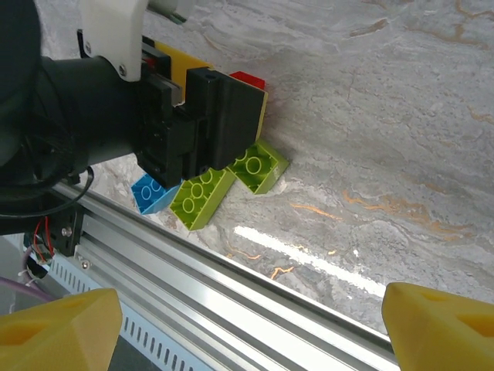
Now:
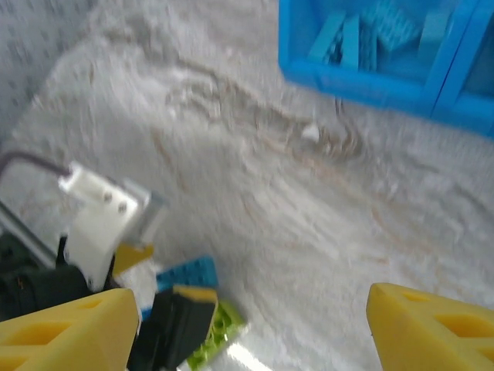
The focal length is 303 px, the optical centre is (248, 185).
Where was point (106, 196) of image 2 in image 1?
out of view
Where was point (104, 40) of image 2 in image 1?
out of view
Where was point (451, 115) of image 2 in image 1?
out of view
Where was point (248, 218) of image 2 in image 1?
[213, 51]
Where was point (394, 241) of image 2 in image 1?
out of view
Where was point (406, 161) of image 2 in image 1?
out of view
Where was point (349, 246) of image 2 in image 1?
[333, 28]
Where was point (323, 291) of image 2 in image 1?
[312, 96]
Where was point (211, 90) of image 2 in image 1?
out of view
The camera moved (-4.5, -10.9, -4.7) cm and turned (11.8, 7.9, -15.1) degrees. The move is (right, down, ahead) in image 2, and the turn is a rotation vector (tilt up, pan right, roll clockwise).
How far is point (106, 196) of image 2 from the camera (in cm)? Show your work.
Same point in image 1: out of view, so can't triangulate
Depth ~ 21.3 cm
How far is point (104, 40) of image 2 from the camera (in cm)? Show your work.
Same point in image 1: out of view, so can't triangulate
Depth ~ 53.7 cm
